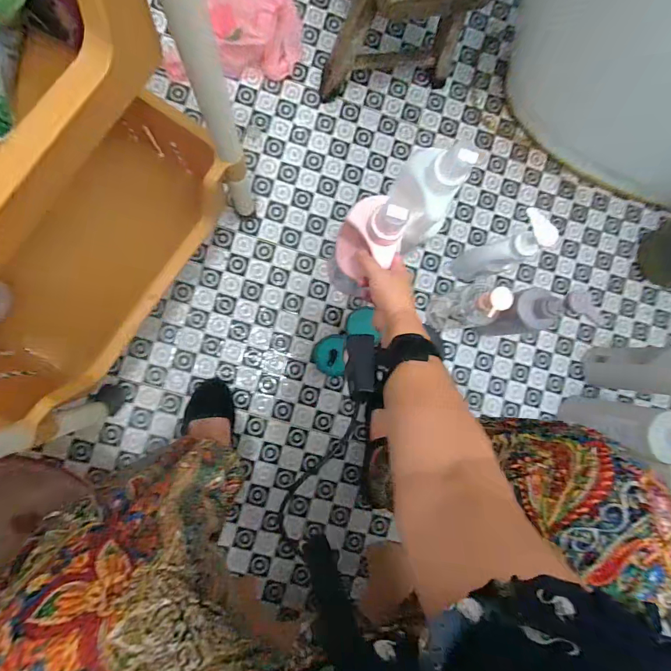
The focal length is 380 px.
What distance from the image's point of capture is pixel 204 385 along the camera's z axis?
64.8 centimetres

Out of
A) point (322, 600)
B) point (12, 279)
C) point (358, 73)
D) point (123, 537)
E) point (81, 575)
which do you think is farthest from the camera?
point (358, 73)

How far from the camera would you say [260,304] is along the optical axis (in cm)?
66.8

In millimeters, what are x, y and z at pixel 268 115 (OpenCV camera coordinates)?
(-124, -405, 689)

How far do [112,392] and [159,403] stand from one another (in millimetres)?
79

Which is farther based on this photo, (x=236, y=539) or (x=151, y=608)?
(x=236, y=539)

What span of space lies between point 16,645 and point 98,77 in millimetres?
325

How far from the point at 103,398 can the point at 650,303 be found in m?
1.054

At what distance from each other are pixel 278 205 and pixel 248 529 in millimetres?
575

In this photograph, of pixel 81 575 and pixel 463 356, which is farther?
pixel 463 356

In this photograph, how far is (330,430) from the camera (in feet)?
2.215

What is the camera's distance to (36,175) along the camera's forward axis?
9.11 inches

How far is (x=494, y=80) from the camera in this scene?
2.438ft

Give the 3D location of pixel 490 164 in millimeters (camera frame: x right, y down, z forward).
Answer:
(304, -335, 736)

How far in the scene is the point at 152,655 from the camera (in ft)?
0.766

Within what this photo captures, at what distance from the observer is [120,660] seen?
216 millimetres

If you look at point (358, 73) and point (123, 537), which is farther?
point (358, 73)

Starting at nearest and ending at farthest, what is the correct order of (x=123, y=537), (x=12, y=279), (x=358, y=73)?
(x=123, y=537), (x=12, y=279), (x=358, y=73)

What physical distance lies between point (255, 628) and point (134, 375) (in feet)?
1.522

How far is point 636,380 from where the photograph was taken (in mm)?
873

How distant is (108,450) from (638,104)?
1.162 m

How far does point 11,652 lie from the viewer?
198 millimetres

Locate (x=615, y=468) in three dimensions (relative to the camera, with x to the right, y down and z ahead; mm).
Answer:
(207, 98, 277)
